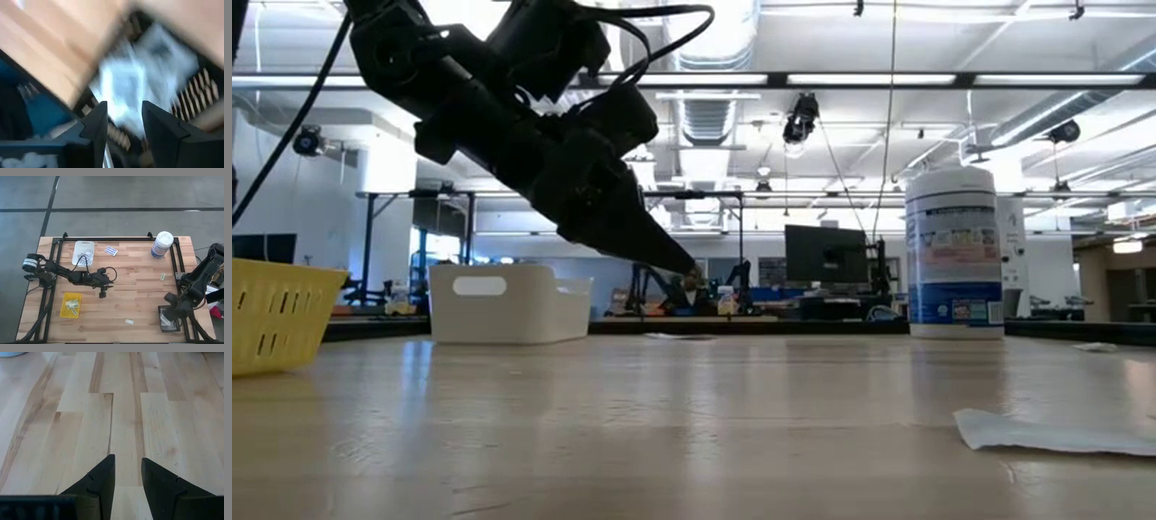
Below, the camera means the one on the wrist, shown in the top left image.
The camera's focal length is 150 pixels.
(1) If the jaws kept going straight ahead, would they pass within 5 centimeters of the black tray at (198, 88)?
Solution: No.
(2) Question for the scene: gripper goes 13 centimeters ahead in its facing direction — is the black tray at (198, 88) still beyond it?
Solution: No.
